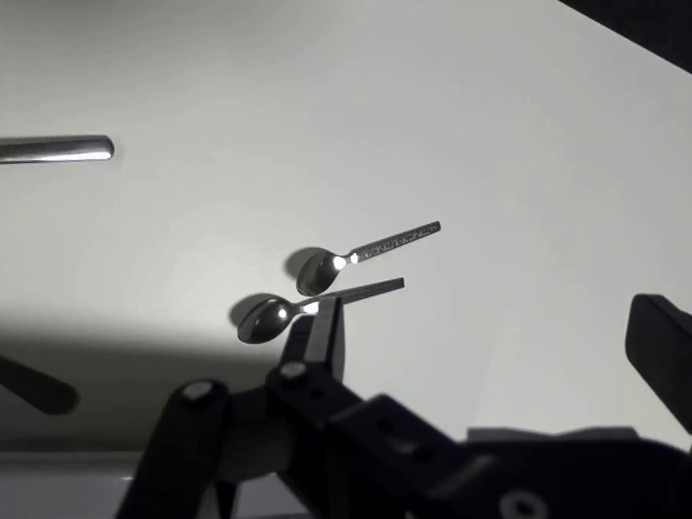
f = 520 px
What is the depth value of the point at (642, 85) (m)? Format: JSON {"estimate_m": 0.458}
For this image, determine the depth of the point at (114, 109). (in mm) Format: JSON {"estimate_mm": 309}
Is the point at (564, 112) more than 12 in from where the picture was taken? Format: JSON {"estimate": true}
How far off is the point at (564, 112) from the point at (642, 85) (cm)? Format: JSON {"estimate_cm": 9.5}
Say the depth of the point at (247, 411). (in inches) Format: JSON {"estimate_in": 4.4}
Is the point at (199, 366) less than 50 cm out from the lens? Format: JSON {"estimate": true}
